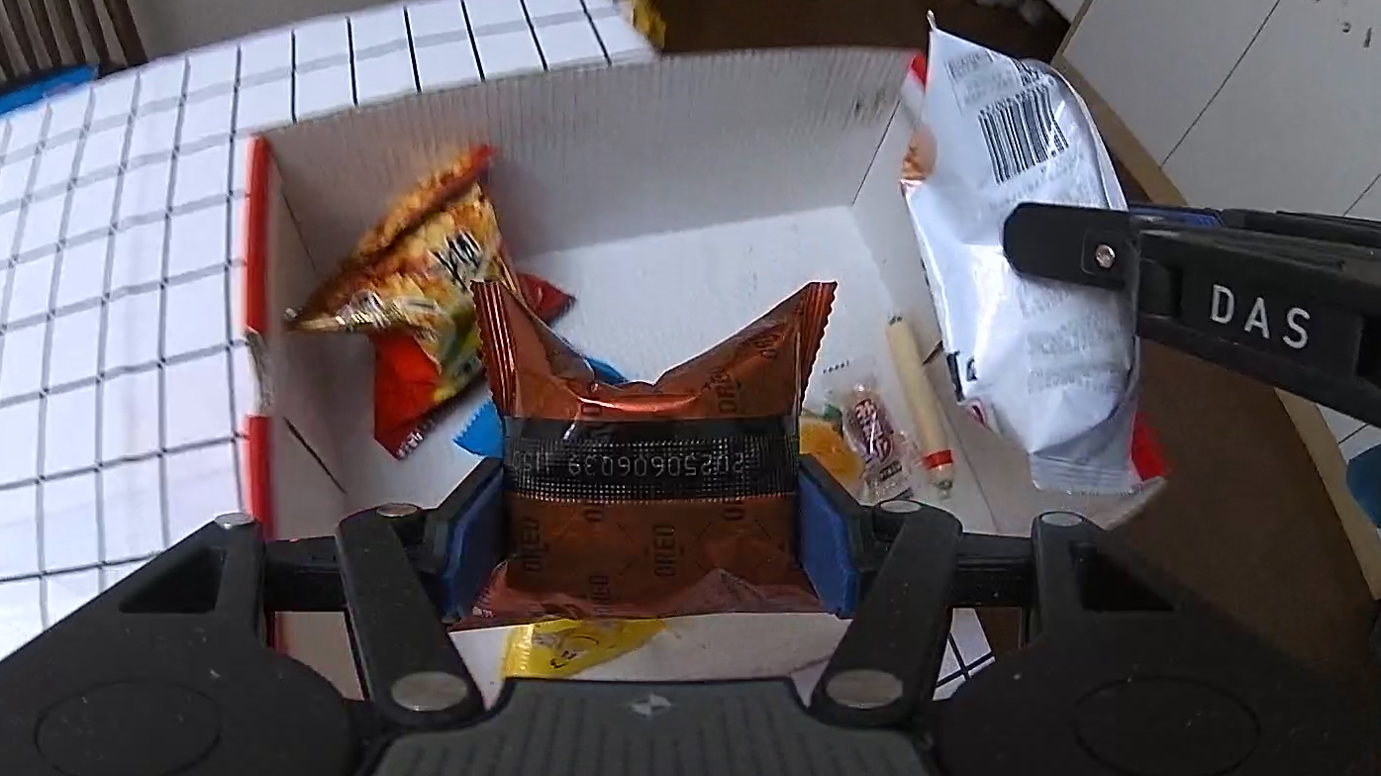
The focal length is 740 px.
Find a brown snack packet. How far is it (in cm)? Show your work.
Pixel: (653, 500)
Endpoints: (504, 452), (796, 453)
Size in the image = sqrt((796 - 504)**2 + (453 - 452)**2) = 292 px
Physical size ~ 4.9 cm
Distance from the camera = focal length * physical size / size in the image = 740 * 4.9 / 292 = 12.4 cm
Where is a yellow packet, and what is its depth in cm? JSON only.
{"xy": [554, 647], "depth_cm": 21.3}
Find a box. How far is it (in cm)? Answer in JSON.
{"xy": [681, 191], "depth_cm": 31.0}
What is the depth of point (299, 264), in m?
0.246
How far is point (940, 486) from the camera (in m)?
0.274
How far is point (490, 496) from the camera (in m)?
0.118
